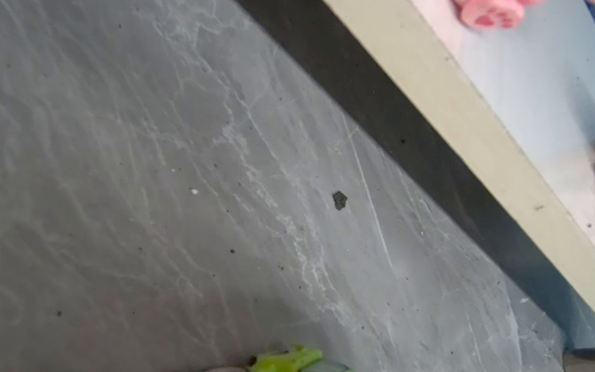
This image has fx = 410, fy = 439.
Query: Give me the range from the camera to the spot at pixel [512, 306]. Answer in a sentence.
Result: The estimated depth of the spot at pixel [512, 306] from the camera is 23.0 cm.
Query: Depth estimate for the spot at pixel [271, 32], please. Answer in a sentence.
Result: The spot at pixel [271, 32] lies at roughly 16.1 cm from the camera.
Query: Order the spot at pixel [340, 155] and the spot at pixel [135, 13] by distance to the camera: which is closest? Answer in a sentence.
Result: When the spot at pixel [340, 155] and the spot at pixel [135, 13] are compared by distance to the camera, the closer is the spot at pixel [135, 13].
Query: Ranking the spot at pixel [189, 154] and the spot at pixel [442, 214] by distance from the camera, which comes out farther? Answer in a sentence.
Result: Of the spot at pixel [189, 154] and the spot at pixel [442, 214], the one farther from the camera is the spot at pixel [442, 214].
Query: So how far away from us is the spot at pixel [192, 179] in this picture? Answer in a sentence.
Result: From the viewpoint of this photo, the spot at pixel [192, 179] is 12.0 cm away.
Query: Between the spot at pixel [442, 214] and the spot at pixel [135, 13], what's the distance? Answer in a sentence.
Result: A straight line from the spot at pixel [442, 214] to the spot at pixel [135, 13] would be 15.8 cm long.
